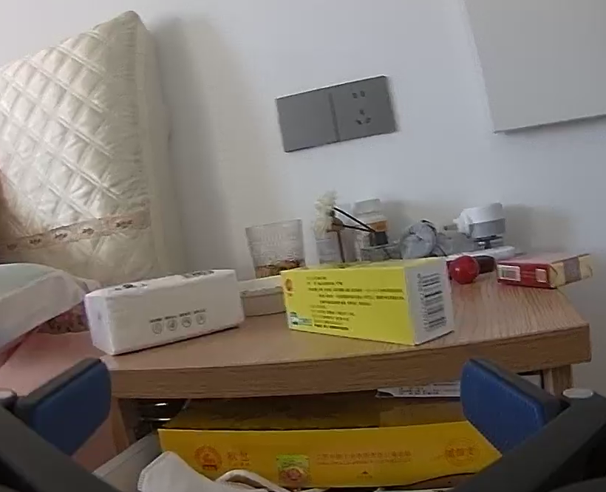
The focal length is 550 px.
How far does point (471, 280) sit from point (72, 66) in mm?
681

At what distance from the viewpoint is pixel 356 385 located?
1.180 ft

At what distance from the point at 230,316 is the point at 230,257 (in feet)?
1.177

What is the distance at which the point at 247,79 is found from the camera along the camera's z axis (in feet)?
2.793

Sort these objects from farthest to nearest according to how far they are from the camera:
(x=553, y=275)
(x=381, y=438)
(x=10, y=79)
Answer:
(x=10, y=79) > (x=553, y=275) > (x=381, y=438)

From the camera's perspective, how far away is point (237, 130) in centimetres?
86.4

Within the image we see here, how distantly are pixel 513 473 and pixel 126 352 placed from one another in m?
0.452

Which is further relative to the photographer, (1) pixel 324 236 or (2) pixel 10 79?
(2) pixel 10 79

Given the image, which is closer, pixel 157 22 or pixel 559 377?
pixel 559 377

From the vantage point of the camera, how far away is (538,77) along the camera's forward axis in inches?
27.96

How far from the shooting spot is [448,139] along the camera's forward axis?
2.551 feet

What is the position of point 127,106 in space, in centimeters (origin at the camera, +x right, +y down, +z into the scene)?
(-26.9, -21.5, 79.7)

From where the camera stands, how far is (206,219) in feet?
2.912

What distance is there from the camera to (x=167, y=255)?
81.6cm

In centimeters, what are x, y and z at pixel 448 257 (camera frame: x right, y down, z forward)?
(17.7, 1.4, 65.4)

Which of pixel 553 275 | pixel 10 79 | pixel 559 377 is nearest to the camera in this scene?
pixel 559 377

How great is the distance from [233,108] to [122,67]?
0.193m

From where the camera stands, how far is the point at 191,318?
1.661 ft

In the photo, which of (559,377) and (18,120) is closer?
(559,377)

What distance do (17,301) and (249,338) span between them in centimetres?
28.9

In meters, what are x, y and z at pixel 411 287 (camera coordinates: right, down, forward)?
(0.070, 0.026, 0.350)

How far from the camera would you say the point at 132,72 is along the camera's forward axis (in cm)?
81.0

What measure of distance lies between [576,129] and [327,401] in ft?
1.824
